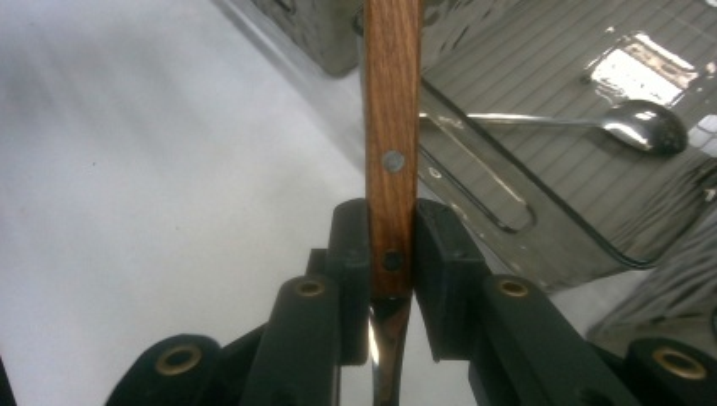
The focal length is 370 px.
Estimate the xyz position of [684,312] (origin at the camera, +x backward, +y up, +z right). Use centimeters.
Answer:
(-12.4, -3.7, 11.2)

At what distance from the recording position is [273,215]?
0.701 feet

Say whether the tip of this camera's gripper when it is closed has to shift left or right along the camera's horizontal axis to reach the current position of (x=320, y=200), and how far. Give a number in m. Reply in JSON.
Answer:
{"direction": "left", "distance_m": 0.031}

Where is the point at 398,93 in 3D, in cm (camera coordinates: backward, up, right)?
(-8.5, 2.6, 1.0)

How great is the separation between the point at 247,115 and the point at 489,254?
0.172m

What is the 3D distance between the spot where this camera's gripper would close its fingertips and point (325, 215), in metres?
0.103

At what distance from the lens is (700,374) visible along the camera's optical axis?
54 millimetres

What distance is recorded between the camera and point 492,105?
9.13 inches

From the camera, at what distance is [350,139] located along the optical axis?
23.0 cm

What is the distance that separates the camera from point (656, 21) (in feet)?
0.829

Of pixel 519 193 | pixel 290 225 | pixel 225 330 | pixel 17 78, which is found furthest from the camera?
pixel 17 78

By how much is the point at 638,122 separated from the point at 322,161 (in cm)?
19.1

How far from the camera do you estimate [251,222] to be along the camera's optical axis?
212mm

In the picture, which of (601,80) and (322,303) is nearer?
(322,303)

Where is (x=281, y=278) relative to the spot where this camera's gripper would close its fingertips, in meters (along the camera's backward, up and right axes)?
(-0.087, -0.032, -0.050)

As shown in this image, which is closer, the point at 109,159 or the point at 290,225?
the point at 290,225

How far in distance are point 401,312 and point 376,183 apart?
32 mm

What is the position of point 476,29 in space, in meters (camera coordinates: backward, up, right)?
(-0.251, 0.120, 0.082)

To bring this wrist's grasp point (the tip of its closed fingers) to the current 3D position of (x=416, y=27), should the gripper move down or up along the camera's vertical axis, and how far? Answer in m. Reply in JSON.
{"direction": "up", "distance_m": 0.049}

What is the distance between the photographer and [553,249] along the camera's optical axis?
146 mm

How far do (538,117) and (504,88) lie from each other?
0.029 meters

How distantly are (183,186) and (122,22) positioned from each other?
15.8 cm

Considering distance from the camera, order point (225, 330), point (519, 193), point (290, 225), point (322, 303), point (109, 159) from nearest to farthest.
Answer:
point (322, 303) < point (519, 193) < point (225, 330) < point (290, 225) < point (109, 159)

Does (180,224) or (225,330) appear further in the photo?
(180,224)

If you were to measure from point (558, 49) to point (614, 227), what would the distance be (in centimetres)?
12.7

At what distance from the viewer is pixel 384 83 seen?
0.280ft

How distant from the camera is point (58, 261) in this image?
20.9cm
